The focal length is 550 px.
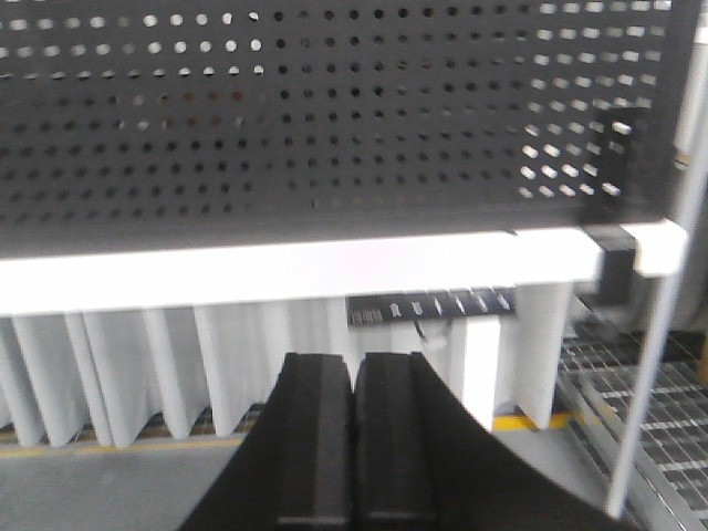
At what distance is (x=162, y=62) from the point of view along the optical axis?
36.8 cm

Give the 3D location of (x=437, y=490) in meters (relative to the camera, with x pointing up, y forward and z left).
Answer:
(-0.032, 0.073, -0.011)

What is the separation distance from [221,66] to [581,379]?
1176mm

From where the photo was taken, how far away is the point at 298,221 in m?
0.422

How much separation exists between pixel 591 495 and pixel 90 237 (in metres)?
1.177

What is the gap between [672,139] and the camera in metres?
0.404

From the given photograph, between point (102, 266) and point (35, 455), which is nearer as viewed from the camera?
point (102, 266)

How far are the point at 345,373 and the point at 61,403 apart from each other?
1.387 m

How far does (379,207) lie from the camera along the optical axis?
1.384ft

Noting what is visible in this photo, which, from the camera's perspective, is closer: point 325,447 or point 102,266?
point 325,447

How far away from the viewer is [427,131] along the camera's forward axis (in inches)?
15.78

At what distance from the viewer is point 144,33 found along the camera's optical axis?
36.0 cm

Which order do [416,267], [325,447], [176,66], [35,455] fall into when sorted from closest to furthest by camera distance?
[325,447], [176,66], [416,267], [35,455]

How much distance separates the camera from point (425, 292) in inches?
16.36

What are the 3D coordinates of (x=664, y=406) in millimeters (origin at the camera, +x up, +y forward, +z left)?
(-331, 1165, -652)

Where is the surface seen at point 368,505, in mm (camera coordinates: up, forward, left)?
(-34, 74, -2)

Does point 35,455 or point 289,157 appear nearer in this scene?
point 289,157

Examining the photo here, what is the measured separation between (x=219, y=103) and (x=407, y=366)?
0.316 m

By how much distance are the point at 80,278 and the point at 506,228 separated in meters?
0.322

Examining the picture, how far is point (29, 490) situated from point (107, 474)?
164mm

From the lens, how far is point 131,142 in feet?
1.264

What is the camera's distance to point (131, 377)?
1.278 meters

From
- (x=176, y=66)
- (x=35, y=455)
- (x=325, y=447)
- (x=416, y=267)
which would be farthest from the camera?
(x=35, y=455)
